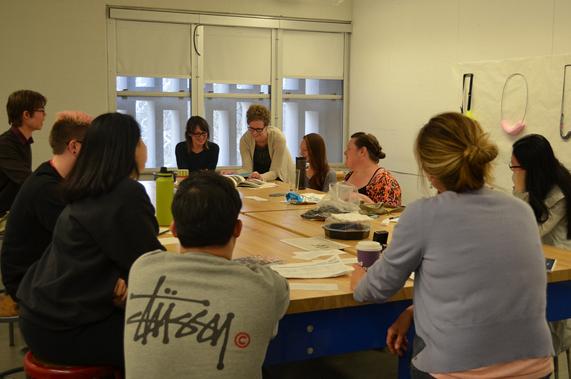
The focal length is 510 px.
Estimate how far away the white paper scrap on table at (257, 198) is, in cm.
367.2
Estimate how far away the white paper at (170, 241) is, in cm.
219.9
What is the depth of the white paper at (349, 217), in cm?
228.9
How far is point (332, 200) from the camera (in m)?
2.67
